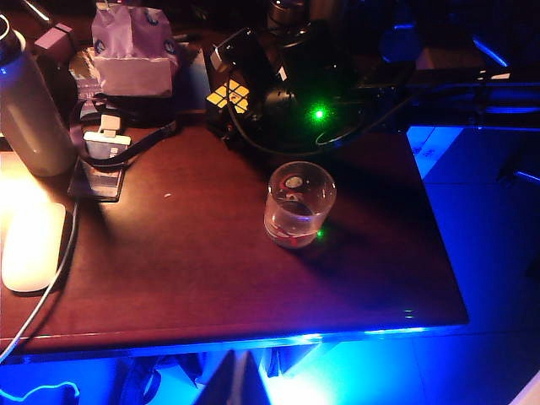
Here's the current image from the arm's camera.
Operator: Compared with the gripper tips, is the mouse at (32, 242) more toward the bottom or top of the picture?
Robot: The mouse at (32, 242) is nearer the top of the picture than the gripper tips.
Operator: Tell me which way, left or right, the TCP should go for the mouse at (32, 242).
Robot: Left!
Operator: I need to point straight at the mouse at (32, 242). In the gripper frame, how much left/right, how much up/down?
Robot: Move the gripper 277 mm to the left and 177 mm down.
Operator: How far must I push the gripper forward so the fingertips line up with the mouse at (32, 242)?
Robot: It's 301 mm.
